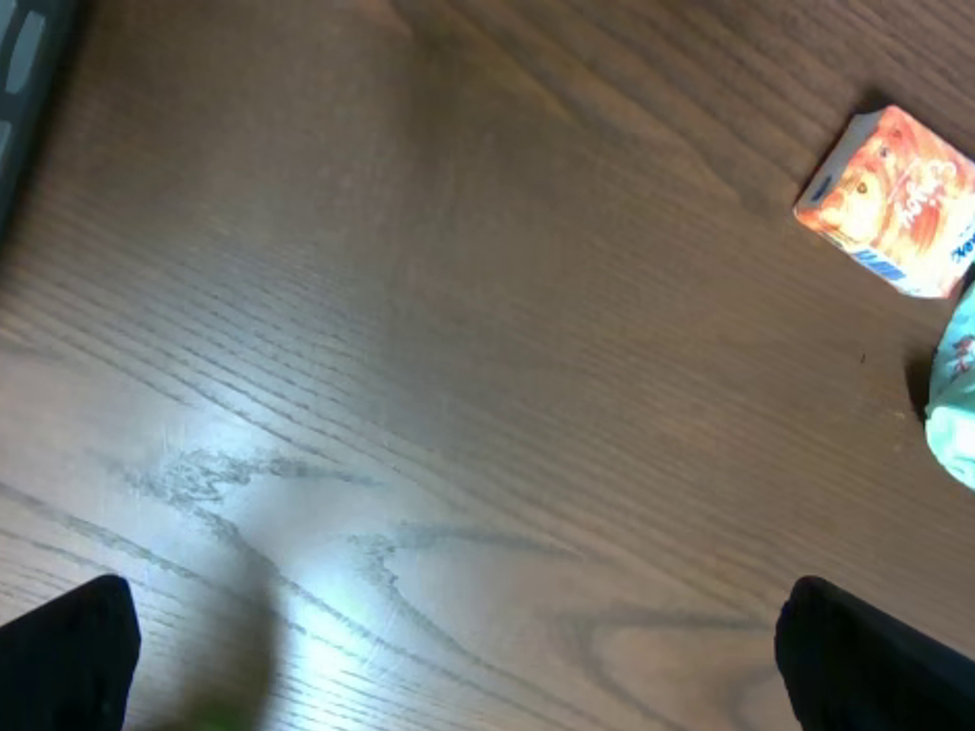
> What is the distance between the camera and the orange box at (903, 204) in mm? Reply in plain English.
Roughly 280 mm.
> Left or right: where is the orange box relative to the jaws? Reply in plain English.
Confirmed: right.
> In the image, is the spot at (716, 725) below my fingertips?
Yes.
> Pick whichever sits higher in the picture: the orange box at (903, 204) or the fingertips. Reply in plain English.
In the picture, the orange box at (903, 204) appears higher than the fingertips.
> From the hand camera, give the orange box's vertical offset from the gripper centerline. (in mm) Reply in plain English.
A correction of 13 mm up.
